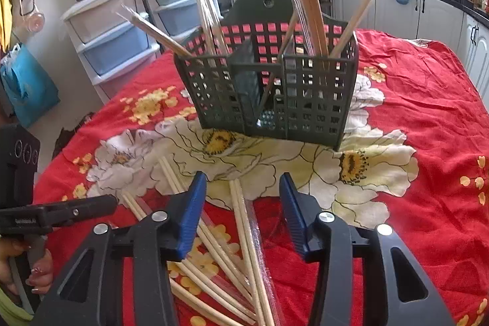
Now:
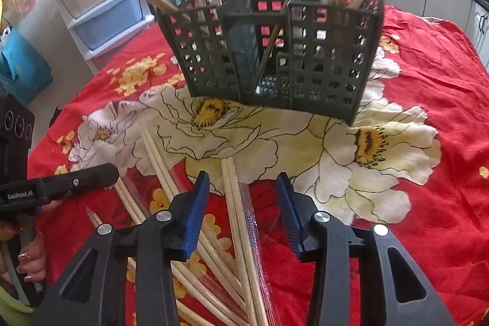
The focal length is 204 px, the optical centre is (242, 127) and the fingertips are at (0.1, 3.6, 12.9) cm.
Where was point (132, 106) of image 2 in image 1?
[149, 135]
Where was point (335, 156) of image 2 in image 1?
[322, 176]
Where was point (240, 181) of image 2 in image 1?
[245, 198]
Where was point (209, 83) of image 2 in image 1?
[217, 117]
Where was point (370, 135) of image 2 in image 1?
[352, 157]
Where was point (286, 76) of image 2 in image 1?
[282, 112]
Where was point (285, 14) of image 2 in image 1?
[280, 65]
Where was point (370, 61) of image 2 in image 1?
[349, 98]
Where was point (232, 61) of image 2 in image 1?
[238, 101]
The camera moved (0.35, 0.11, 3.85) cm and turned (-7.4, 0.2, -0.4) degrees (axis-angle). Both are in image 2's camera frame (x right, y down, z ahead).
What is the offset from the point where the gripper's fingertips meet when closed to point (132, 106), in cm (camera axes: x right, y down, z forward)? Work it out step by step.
In image 1: (149, 135)
Lens distortion: too large to triangulate
Depth by eye: about 22.0 cm
Right of the camera: about -13.3 cm
Down from the camera: about -2.6 cm
From the fingertips = (right, down, depth) - fingertips = (-13.3, -2.6, 22.0) - (0.1, 3.6, 12.9) = (-13.4, -6.2, 9.1) cm
Between the fingers? no
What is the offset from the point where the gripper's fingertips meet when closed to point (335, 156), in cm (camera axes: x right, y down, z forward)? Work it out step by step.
In image 1: (322, 176)
Lens distortion: small
Without the rotation = (322, 176) rotated by (7.4, -0.2, 0.4) degrees = (319, 149)
Shift in x = 319 - 335 = -16 px
Pixels from centre = 319 - 242 = 77 px
Depth = (focal length * move right - pixels from centre * move ahead) / shift = (204 * 0.35 - 77 * 3.85) / (-16) = (71.4 - 296.45) / (-16) = -225.05 / (-16) = 14.1 cm
Right of the camera: about 6.9 cm
Down from the camera: about 2.1 cm
From the fingertips = (right, down, depth) - fingertips = (6.9, 2.1, 14.1) - (0.1, 3.6, 12.9) = (6.8, -1.5, 1.2) cm
Between the fingers? no
